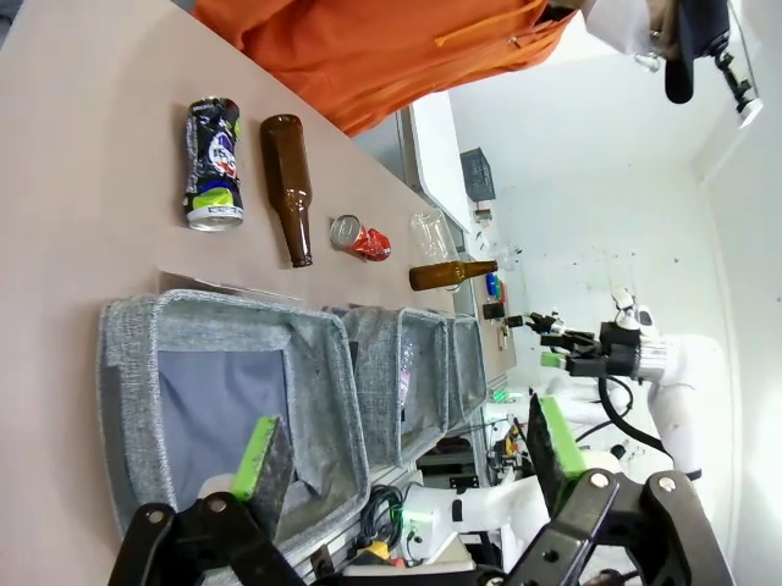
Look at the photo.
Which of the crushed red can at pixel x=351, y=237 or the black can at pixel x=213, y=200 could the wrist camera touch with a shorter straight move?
the black can

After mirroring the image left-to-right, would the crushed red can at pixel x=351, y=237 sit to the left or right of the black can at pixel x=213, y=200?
left

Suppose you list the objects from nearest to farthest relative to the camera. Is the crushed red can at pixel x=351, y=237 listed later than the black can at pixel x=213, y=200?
yes

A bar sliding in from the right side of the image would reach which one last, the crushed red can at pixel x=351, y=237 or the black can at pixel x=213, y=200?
the black can

